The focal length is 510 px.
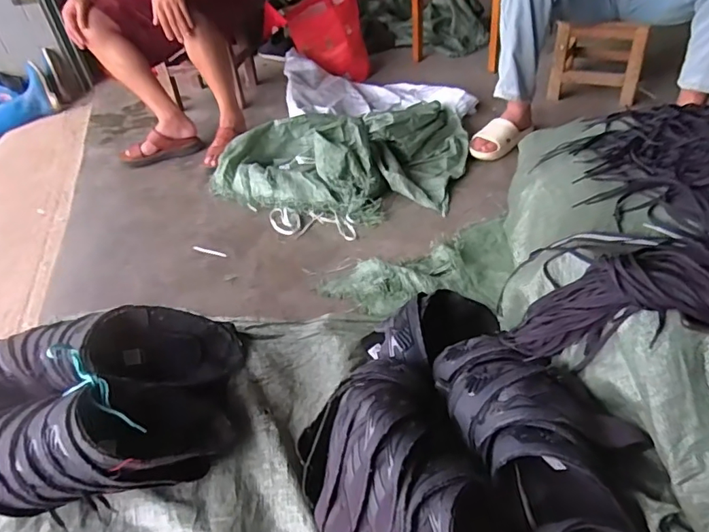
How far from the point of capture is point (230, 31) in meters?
2.295

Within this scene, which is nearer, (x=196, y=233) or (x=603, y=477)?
(x=603, y=477)

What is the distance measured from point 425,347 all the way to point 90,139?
69.09 inches

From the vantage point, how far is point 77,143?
2.052 metres

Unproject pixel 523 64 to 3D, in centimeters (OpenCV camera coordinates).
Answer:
(49.6, -59.0, 148.8)

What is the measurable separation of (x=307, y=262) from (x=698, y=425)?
882mm

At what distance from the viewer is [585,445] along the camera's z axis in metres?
0.665

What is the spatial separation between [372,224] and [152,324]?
685mm

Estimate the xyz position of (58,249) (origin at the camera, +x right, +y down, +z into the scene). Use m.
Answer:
(-0.846, -0.048, 1.484)

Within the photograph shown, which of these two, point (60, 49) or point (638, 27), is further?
point (60, 49)

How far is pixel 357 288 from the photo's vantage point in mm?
1163

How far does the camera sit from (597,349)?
0.753 meters

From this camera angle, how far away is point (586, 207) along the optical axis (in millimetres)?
846

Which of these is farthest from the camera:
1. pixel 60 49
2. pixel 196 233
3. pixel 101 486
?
pixel 60 49

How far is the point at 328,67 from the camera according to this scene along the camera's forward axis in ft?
7.111

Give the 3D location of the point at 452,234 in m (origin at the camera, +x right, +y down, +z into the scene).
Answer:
(0.251, -0.081, 1.305)

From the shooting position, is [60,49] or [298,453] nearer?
[298,453]

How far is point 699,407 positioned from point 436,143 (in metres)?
1.182

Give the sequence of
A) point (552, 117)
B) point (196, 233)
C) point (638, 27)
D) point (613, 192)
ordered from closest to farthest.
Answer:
1. point (613, 192)
2. point (196, 233)
3. point (638, 27)
4. point (552, 117)

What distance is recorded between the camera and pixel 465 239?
128.2cm

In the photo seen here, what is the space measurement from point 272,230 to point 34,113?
1.631 metres

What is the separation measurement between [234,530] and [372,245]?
2.486 ft

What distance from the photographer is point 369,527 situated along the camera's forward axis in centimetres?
68.1
